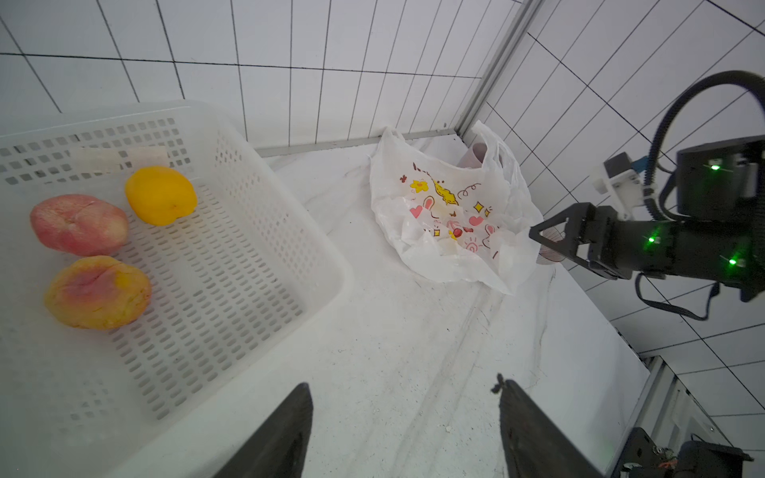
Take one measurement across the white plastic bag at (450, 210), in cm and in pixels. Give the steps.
Actual span ≈ 31.9 cm
Edge pixels: (375, 216), (533, 204)
Span in pixels = √((533 − 375)² + (216 − 204)²) = 158 px
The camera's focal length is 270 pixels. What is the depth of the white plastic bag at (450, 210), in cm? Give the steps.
Depth = focal length × actual span / span in pixels = 270 × 31.9 / 158 = 54.5 cm
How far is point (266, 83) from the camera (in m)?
0.45
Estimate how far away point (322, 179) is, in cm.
51.0
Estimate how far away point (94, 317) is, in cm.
25.6
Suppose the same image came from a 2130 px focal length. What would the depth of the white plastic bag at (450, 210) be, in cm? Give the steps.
Depth = focal length × actual span / span in pixels = 2130 × 31.9 / 158 = 430.0 cm
